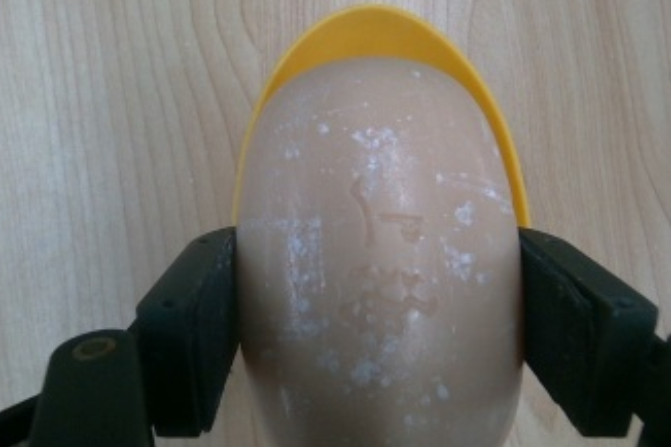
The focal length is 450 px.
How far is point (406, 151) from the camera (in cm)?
7.2
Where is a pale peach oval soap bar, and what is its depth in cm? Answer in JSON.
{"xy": [379, 293], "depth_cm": 6.9}
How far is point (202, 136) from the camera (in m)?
0.17
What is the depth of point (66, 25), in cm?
16.5
